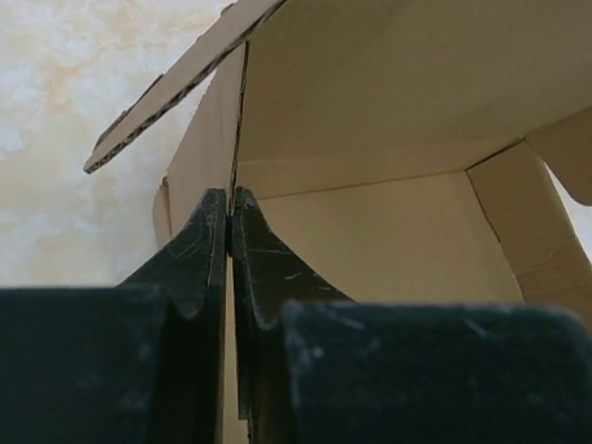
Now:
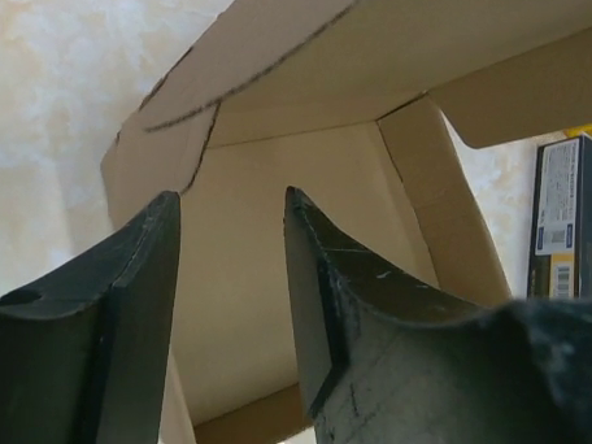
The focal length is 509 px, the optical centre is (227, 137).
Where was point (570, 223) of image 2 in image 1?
out of view
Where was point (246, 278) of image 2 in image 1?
hidden
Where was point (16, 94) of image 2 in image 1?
[62, 159]
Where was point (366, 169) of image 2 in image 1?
[450, 227]
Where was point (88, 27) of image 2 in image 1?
[136, 87]
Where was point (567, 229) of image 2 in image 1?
out of view
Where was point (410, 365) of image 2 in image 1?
on the gripper
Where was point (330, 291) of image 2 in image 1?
on the gripper
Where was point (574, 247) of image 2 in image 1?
out of view
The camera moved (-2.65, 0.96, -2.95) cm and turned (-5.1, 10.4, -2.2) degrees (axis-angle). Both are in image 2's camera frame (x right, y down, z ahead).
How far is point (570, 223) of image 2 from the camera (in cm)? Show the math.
Same point in image 1: out of view, so can't triangulate
Depth by eye ~ 46.1 cm
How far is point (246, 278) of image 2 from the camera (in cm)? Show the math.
Same point in image 1: hidden, so can't triangulate
Depth by eye ~ 36.6 cm
